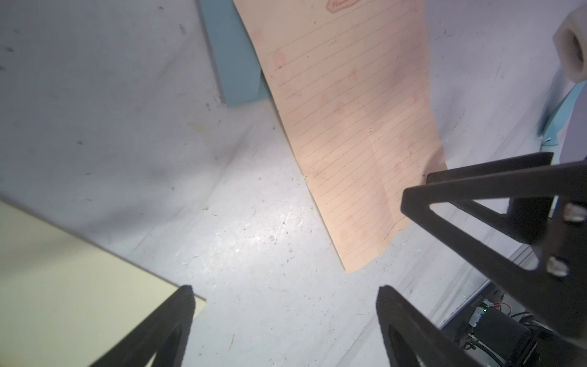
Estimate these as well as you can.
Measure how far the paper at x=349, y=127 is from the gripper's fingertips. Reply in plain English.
11.8 cm away.
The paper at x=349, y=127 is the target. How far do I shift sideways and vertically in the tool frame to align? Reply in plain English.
Move the gripper 4.7 cm to the right and 5.1 cm up.
